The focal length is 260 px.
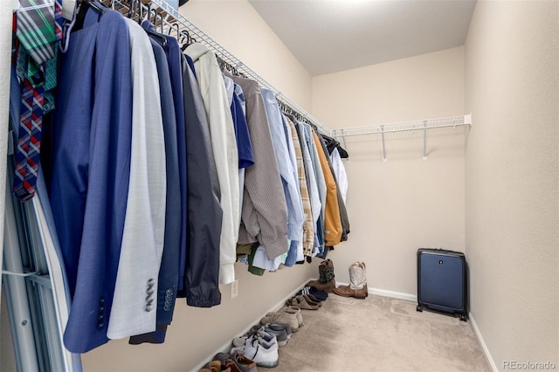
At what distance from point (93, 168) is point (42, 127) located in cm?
21

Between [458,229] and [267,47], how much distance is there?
2.41 metres

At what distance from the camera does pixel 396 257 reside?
2738mm

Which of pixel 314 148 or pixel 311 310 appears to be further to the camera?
pixel 311 310

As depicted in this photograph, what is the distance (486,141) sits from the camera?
1711 millimetres

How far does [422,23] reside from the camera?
220cm

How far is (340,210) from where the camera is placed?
201 cm

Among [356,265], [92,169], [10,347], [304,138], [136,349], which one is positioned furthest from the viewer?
[356,265]

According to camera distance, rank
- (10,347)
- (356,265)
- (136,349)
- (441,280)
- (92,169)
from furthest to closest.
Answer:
(356,265) → (441,280) → (136,349) → (10,347) → (92,169)

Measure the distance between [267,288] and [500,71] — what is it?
6.92ft

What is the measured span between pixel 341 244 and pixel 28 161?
282 centimetres

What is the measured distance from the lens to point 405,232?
2.71 m

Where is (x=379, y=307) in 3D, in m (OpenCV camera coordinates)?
(0.92, 1.12, 2.44)

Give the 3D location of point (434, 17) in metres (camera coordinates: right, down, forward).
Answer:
(1.24, -1.36, 2.12)

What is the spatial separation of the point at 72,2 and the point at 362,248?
9.47 ft

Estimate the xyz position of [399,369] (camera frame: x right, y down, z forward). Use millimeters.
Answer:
(711, 1089, 1568)

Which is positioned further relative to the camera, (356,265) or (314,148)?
(356,265)

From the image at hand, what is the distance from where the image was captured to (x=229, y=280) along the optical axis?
859 millimetres

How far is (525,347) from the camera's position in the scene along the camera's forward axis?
3.63 ft

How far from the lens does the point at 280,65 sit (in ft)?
8.11

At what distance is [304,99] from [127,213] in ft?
8.83

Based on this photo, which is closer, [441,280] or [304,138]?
[304,138]

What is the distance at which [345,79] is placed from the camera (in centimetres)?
303
